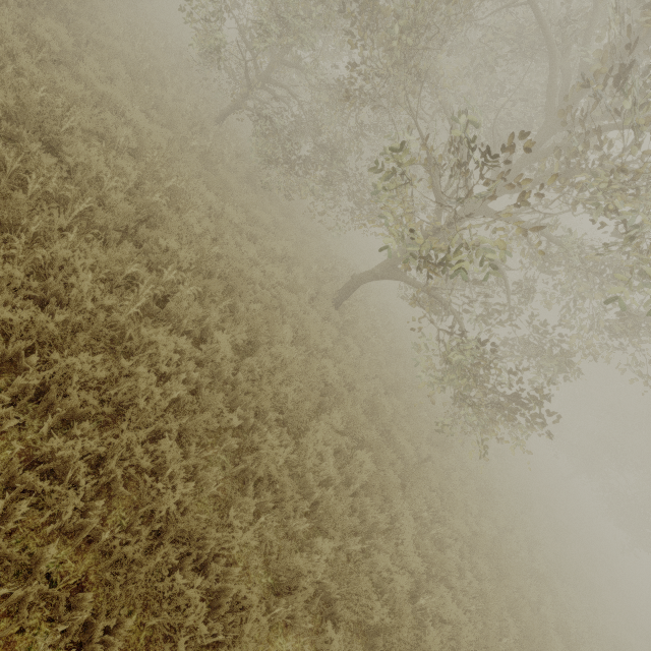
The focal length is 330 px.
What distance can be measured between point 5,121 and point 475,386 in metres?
10.3

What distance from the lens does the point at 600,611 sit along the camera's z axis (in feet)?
42.4

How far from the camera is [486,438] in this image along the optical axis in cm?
812

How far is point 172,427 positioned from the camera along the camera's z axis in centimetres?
402

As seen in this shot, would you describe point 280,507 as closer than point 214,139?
Yes

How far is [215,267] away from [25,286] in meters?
3.56

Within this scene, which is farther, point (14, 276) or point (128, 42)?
point (128, 42)

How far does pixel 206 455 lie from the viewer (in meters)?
4.34

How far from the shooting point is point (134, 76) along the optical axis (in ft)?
31.1

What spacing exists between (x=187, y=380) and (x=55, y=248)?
236 centimetres

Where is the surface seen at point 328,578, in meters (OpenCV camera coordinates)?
(0.04, 3.63, 4.68)

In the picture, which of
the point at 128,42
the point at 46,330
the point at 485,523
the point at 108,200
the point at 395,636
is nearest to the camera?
the point at 46,330

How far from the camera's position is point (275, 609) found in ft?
12.8

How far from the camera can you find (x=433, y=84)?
24.9ft

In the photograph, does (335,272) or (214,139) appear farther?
(335,272)

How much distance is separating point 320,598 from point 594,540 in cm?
2947

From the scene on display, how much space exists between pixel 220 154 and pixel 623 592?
104 feet

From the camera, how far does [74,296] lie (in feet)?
12.9

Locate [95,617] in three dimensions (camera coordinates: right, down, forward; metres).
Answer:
(-1.93, 2.45, 2.73)

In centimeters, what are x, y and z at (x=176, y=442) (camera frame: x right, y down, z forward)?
(-197, 156, 431)

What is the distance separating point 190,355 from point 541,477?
2707 centimetres

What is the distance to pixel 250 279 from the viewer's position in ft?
26.2

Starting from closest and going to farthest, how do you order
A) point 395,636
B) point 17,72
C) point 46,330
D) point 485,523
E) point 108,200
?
1. point 46,330
2. point 395,636
3. point 108,200
4. point 17,72
5. point 485,523
